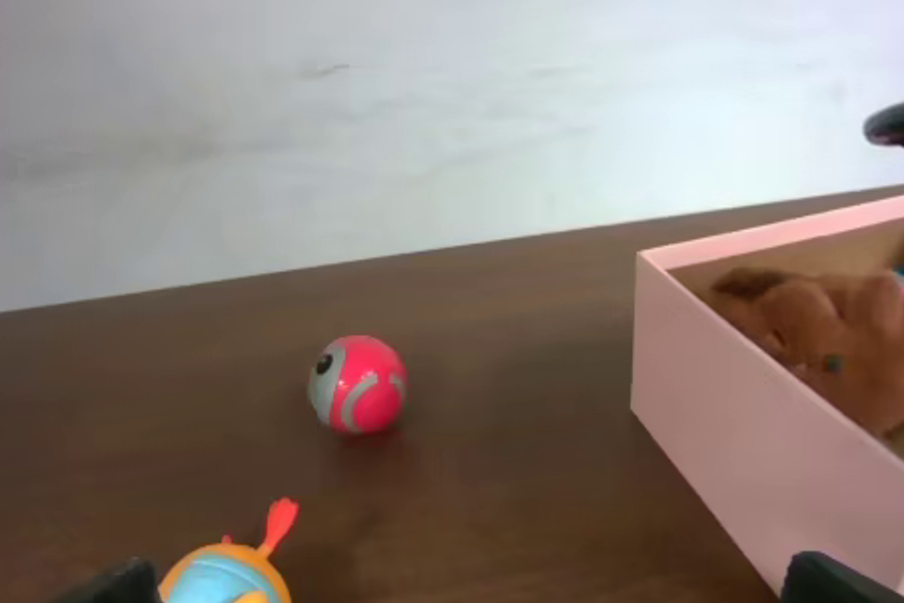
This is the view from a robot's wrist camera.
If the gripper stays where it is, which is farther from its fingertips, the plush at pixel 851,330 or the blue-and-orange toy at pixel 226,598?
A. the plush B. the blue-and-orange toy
A
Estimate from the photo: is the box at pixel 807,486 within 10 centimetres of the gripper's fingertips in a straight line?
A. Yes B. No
B
